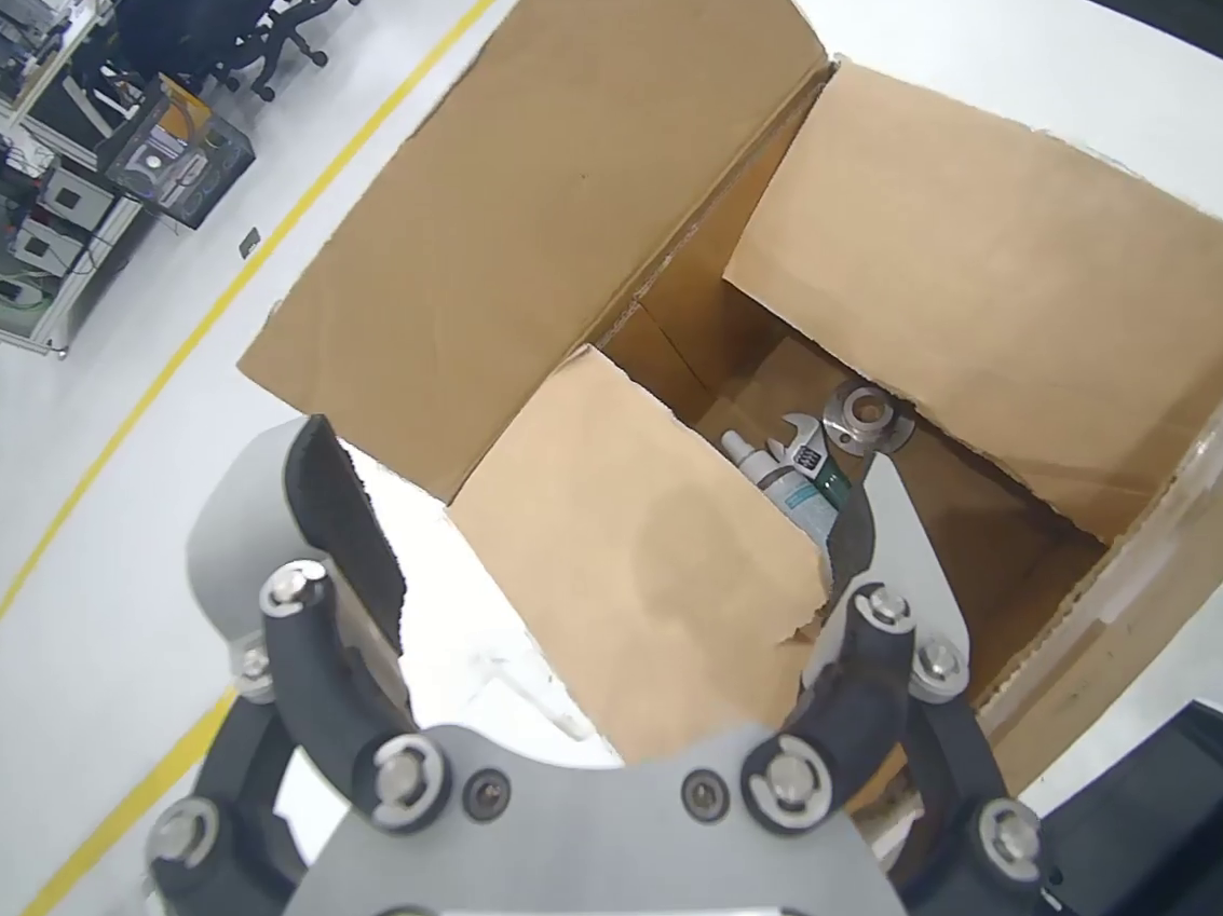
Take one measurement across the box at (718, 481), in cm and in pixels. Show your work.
True span ≈ 30.1 cm
Opposite edges: (564, 682), (999, 119)
Apparent span = sqrt((999 - 564)^2 + (682 - 119)^2) = 711 px
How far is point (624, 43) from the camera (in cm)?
22.2
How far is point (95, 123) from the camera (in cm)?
200.2
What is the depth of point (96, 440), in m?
2.124
